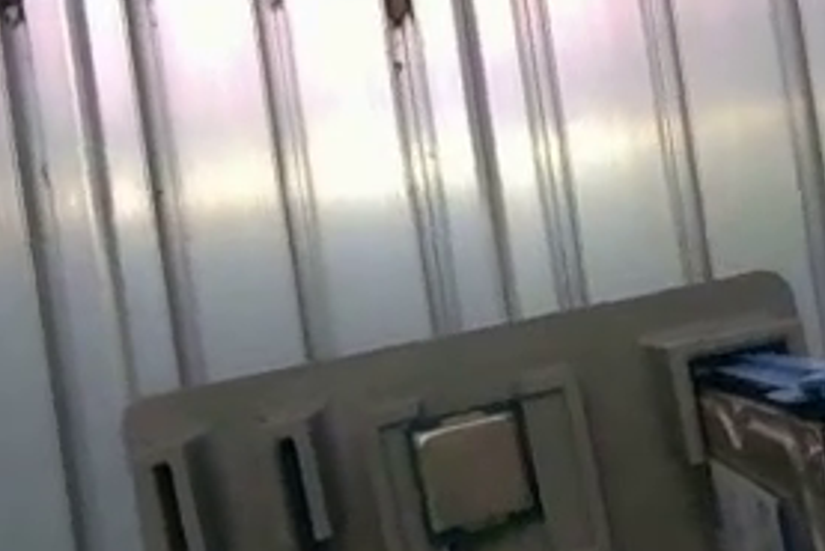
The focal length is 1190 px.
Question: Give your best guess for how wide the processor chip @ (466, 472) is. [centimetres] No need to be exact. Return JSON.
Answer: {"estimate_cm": 3}

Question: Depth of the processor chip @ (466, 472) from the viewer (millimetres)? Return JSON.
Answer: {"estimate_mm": 349}

